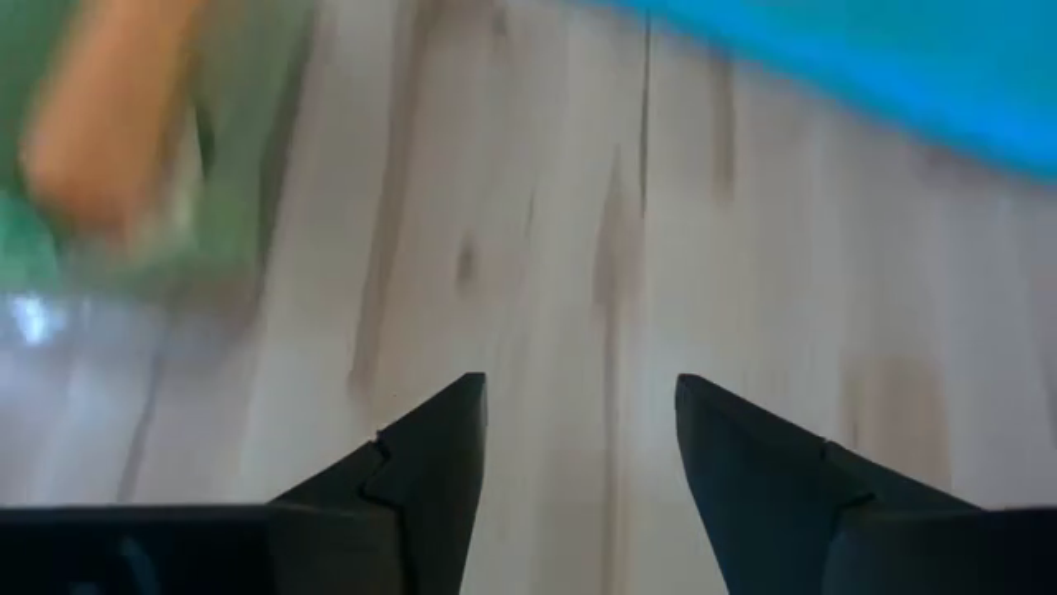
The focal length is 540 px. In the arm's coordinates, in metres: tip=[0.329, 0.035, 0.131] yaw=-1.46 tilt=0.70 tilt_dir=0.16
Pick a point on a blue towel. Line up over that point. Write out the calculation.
Blue towel: pixel (942, 63)
Spot straight below the gripper: (572, 448)
Offset right in the picture ≈ 0.194 m
Offset up in the picture ≈ 0.185 m
Picture right, in the arm's axes = (cos(yaw), sin(yaw)) = (cos(-1.46), sin(-1.46)) = (0.111, -0.994)
Picture up, in the arm's axes = (-sin(yaw), cos(yaw)) = (0.994, 0.111)
Move = offset right × picture right + offset up × picture up = 0.194 × (0.111, -0.994) + 0.185 × (0.994, 0.111) = (0.205, -0.172) m
New position = tip + move = (0.329, 0.035) + (0.205, -0.172) = (0.534, -0.137) m
Distance to move = √(0.205² + (-0.172)²) = 0.268 m
Lined up to begin with (within 0.02 m)? 0.268 ≥ 0.02, so no
